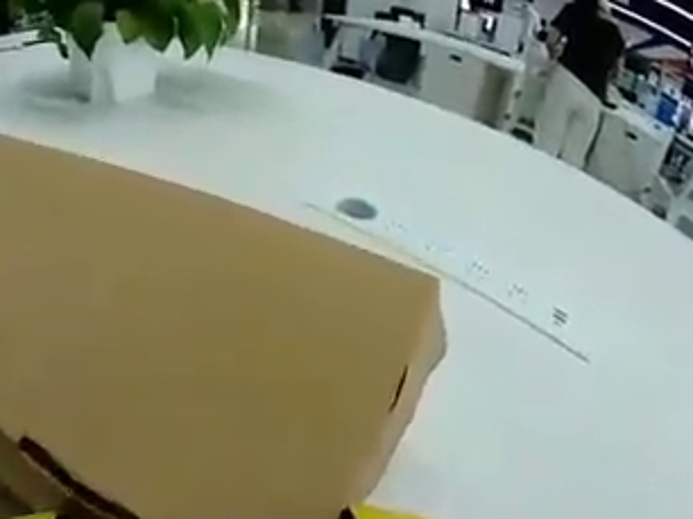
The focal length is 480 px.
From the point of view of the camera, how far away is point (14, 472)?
0.10 m

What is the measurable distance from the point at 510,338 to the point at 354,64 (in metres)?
4.41

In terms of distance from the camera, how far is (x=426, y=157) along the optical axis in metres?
0.64

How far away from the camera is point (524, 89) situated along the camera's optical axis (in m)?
2.70

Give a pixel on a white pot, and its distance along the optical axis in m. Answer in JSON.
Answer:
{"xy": [123, 71], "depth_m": 0.617}

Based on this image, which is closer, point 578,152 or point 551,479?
point 551,479

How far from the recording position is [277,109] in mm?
696

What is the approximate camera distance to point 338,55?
4.25 m

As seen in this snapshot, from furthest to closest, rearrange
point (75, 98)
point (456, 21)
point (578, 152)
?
point (456, 21), point (578, 152), point (75, 98)

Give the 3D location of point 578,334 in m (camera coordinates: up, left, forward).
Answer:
(-0.056, -0.203, 0.372)

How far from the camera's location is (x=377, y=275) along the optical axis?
0.611 feet

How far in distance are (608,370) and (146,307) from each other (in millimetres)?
354

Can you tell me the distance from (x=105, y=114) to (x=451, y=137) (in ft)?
1.76

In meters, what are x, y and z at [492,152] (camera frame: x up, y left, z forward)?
(0.171, -0.245, 0.743)

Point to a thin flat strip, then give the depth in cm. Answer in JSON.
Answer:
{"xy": [458, 266], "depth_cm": 41.0}

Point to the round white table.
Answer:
(651, 474)

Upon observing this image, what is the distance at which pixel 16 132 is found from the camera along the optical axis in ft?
1.62

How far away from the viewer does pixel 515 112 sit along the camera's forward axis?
2804mm

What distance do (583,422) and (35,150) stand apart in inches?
15.24

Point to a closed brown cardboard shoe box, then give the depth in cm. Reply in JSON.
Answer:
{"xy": [130, 350], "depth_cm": 12.9}

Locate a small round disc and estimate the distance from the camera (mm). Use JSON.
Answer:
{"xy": [356, 209], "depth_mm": 458}

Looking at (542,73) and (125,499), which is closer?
(125,499)
